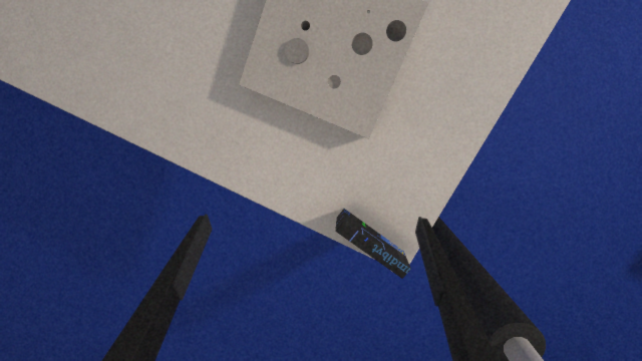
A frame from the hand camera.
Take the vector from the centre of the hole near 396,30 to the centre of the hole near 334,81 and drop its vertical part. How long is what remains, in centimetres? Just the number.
10.0
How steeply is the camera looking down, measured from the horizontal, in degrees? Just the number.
77
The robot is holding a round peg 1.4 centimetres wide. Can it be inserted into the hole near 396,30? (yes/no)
Yes.
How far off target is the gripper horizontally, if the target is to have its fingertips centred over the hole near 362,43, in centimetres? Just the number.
14.2
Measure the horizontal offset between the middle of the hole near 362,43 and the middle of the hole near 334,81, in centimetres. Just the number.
5.9
